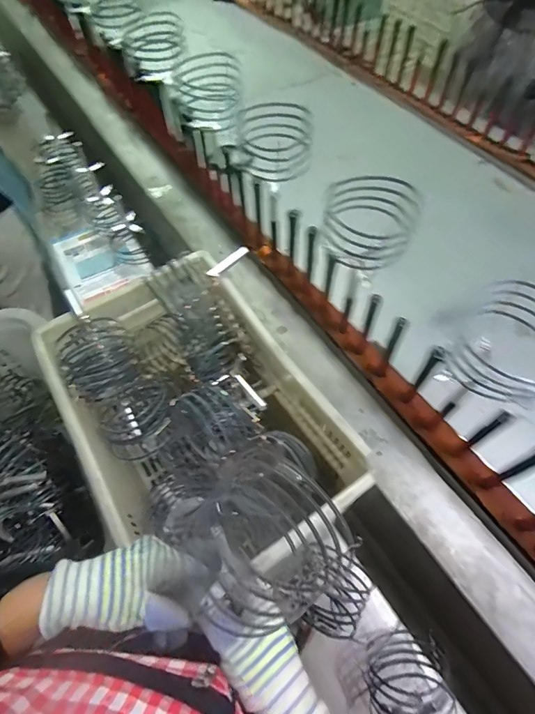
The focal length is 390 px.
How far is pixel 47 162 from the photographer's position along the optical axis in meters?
1.154

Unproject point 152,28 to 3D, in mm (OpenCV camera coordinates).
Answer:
(-238, -679, 809)

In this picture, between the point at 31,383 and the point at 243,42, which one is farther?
the point at 243,42

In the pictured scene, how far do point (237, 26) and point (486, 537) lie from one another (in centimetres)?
168.2

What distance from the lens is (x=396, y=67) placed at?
44.10 inches

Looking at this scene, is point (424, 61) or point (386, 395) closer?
point (386, 395)

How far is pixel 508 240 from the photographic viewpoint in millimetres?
1006

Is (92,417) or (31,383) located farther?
(31,383)

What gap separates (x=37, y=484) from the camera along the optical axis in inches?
29.98

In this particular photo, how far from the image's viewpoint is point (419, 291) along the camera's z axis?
113.3cm

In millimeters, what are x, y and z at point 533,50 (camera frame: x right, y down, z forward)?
(882, -1016, 1297)

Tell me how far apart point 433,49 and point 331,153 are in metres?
0.346

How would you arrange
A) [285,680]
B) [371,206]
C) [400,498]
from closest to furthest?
[285,680] < [371,206] < [400,498]

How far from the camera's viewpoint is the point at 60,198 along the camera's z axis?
1.190 m

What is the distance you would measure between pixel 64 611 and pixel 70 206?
1198 mm

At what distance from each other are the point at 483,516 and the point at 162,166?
101.0 cm

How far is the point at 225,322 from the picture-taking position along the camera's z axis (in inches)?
23.85

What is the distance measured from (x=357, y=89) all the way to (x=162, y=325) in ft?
3.209

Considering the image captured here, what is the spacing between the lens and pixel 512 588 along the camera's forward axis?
507 millimetres

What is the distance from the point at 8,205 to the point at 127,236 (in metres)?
0.269

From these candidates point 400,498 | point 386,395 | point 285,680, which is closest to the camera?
point 285,680

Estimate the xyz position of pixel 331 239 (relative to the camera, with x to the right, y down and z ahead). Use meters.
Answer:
(0.088, -0.162, 0.539)

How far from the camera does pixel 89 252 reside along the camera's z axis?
1091 millimetres
